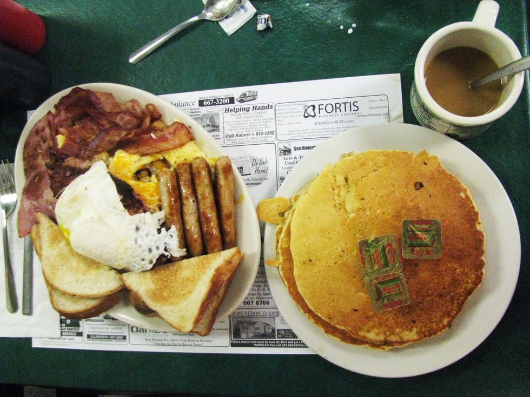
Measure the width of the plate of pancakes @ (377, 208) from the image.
Approximately 0.235 metres.
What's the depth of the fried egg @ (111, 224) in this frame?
Depth: 0.419 metres.
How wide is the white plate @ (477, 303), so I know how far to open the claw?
It measures about 0.241 metres.
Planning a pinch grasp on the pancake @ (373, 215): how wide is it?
I'd estimate 0.185 metres.
